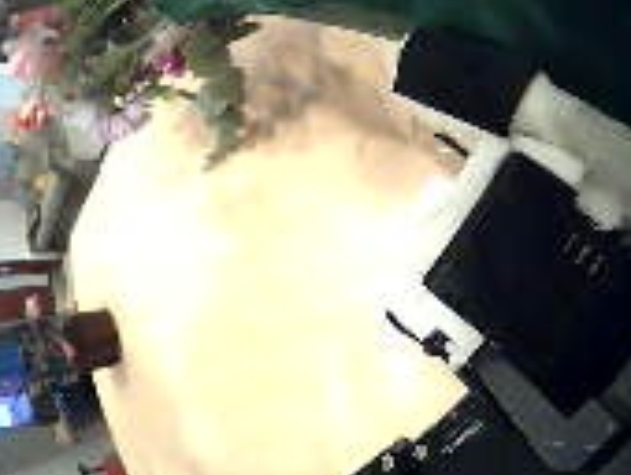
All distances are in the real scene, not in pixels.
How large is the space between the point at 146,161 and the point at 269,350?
1.124 feet

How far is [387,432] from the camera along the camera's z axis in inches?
7.13

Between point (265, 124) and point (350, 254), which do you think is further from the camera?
point (265, 124)

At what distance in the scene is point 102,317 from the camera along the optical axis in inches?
16.92

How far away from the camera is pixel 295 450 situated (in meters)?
0.22

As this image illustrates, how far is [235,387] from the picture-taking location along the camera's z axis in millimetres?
266

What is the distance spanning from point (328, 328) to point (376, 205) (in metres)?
0.10

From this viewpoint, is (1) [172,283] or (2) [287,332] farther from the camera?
(1) [172,283]

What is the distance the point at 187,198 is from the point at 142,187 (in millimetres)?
132

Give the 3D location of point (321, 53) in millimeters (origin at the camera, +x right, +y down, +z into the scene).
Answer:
(6, -170, 237)

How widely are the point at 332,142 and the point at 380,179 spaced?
53mm

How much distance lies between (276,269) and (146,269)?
24.8 cm

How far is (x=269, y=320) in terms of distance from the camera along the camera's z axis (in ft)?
0.81

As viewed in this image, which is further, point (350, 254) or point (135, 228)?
point (135, 228)

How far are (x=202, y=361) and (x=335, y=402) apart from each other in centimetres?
17.9

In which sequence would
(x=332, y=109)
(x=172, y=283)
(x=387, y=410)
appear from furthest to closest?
(x=172, y=283), (x=332, y=109), (x=387, y=410)

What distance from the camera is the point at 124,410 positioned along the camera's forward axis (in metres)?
0.44

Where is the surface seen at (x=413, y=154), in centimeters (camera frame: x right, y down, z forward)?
(6.9, -6.0, 19.2)

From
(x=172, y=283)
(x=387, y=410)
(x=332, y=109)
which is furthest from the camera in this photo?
(x=172, y=283)

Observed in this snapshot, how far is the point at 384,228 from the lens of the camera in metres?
0.20

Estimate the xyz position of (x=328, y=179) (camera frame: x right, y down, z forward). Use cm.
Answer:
(1.0, -4.6, 22.5)

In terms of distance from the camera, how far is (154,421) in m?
0.37

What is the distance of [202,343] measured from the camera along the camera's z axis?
29.7 centimetres
